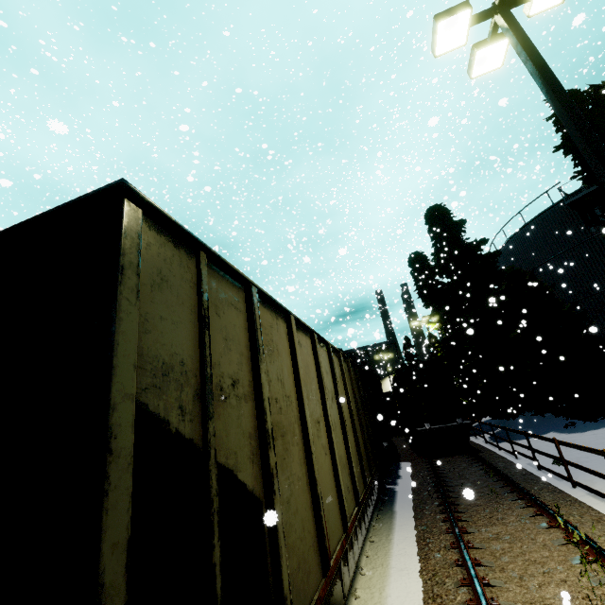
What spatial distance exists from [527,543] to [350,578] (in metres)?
4.33

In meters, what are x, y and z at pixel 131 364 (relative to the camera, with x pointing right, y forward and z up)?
(-0.83, 1.48, -0.30)

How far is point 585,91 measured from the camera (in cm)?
1163

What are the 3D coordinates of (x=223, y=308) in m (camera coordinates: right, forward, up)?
(-0.66, 2.52, -0.05)

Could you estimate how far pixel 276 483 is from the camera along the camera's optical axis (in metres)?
2.45

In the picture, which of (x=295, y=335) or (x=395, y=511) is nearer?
(x=295, y=335)

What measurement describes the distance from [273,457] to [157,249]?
186cm

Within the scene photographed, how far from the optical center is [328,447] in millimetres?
4445

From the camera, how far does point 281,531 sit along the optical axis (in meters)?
2.32

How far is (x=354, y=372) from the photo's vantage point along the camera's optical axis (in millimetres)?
9125

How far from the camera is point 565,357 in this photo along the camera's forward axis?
1517cm

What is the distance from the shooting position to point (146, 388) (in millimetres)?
1548

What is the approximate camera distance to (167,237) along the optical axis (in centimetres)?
204

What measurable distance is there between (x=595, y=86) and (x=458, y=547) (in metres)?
16.7

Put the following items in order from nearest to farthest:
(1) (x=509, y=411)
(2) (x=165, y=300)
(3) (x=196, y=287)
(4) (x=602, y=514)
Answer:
(2) (x=165, y=300) < (3) (x=196, y=287) < (4) (x=602, y=514) < (1) (x=509, y=411)

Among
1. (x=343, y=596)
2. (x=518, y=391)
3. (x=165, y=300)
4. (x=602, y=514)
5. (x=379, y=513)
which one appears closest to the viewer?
(x=165, y=300)

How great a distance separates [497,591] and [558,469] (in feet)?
28.3

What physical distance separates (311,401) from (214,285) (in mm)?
2470

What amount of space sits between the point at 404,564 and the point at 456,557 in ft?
3.34

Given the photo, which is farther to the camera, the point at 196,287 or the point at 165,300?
the point at 196,287

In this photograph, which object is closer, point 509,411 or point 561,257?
point 509,411

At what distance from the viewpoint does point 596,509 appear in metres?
7.38

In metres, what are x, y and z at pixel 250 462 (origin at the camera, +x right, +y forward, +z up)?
(-0.39, 2.31, -1.23)
